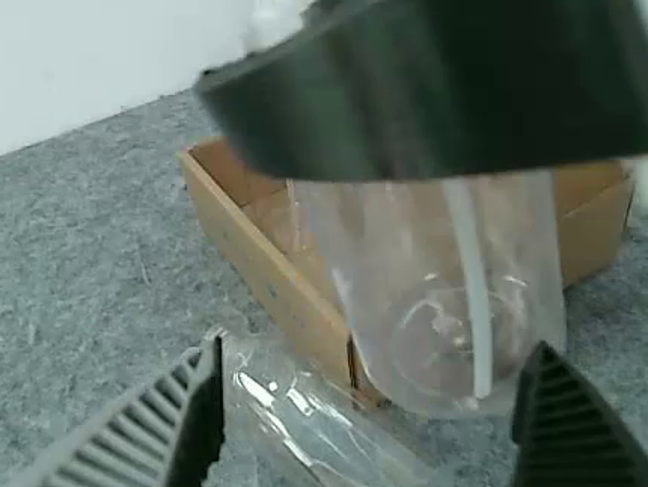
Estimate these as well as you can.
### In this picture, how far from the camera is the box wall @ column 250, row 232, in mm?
It's roughly 289mm from the lens.

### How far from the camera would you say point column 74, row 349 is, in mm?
318mm or so.

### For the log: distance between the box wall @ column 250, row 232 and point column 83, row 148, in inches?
Looks like 8.2in.

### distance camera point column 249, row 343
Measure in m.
Maybe 0.310m.

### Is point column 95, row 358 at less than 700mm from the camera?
yep

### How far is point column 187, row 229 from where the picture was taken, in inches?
Depth: 14.7in.

